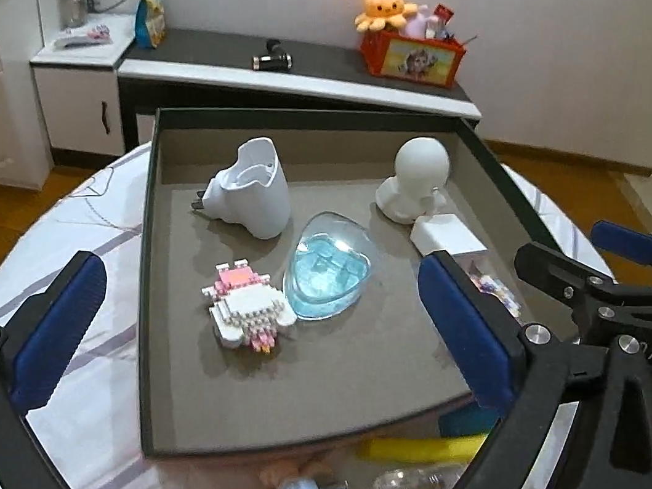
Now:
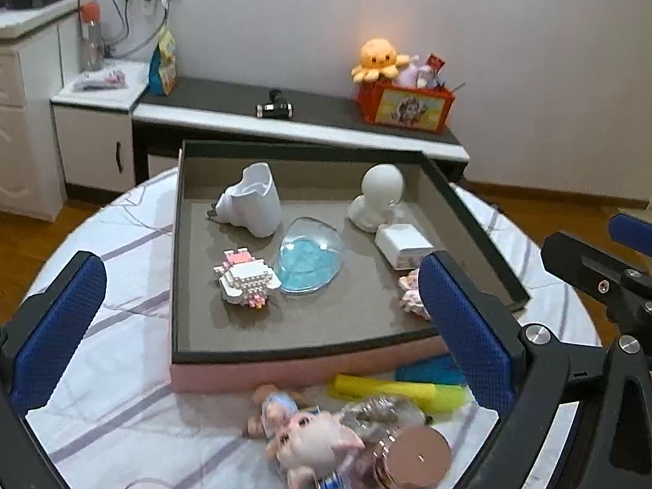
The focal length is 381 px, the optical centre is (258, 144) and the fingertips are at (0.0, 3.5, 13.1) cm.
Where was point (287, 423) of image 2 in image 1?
out of view
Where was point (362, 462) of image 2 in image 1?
out of view
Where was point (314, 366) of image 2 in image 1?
[346, 443]
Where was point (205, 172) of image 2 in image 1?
[188, 146]
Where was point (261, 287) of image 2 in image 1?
[269, 324]
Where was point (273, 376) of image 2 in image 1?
[287, 454]
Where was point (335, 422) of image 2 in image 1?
out of view
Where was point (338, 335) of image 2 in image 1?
[371, 378]
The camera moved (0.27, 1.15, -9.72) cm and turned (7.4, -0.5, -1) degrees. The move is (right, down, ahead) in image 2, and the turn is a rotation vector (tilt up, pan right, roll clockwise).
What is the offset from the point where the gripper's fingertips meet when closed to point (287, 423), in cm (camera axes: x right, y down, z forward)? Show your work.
In image 1: out of view, so can't triangulate
Depth by eye ≈ 17.0 cm
Right of the camera ≈ 1.6 cm
Down from the camera ≈ 15.6 cm
From the fingertips = (right, down, depth) - fingertips = (1.6, 15.6, 17.0) - (0.0, 3.5, 13.1) = (1.6, 12.1, 3.9) cm
Would the fingertips close on that exact spot? no
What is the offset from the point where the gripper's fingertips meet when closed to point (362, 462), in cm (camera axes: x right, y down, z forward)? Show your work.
In image 1: out of view, so can't triangulate
Depth by eye ≈ 14.6 cm
Right of the camera ≈ 5.6 cm
Down from the camera ≈ 17.2 cm
From the fingertips = (right, down, depth) - fingertips = (5.6, 17.2, 14.6) - (0.0, 3.5, 13.1) = (5.6, 13.7, 1.5) cm
Would the fingertips close on that exact spot? no
